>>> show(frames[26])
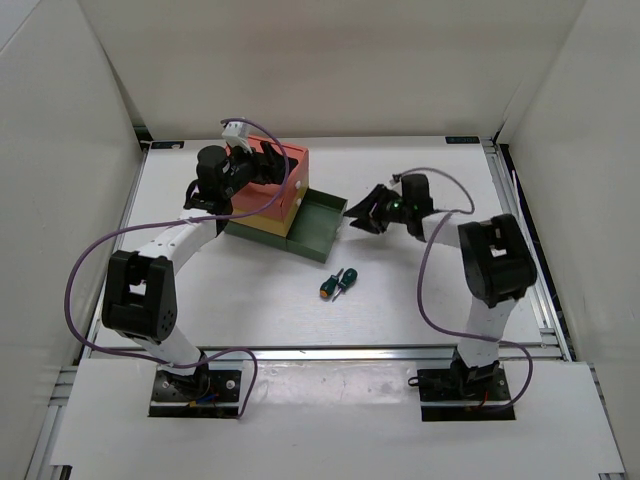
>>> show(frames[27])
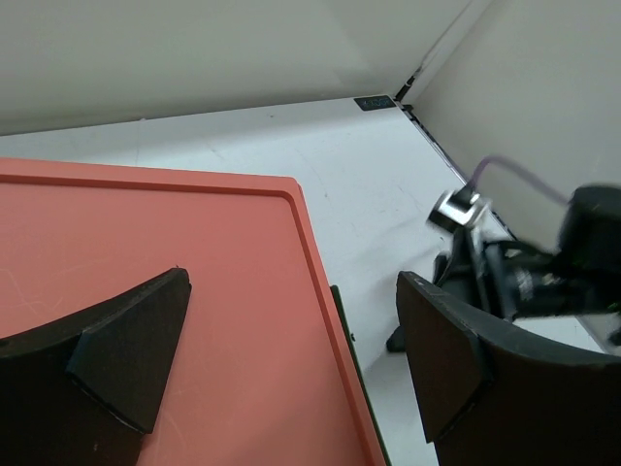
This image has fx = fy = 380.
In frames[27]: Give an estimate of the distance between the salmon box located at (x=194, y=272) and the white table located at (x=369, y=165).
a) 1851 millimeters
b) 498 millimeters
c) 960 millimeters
b
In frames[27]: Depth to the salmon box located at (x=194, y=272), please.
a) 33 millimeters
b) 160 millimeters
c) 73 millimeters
b
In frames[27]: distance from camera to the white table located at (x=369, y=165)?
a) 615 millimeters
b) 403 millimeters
a
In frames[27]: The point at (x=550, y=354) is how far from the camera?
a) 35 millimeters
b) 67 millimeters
b
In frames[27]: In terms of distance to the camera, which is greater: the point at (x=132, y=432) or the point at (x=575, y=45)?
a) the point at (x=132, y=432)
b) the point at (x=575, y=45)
b
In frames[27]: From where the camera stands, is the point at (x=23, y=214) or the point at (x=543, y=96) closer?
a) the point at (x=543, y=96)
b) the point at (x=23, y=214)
b
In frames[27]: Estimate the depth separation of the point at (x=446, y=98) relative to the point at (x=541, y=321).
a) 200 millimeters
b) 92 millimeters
a
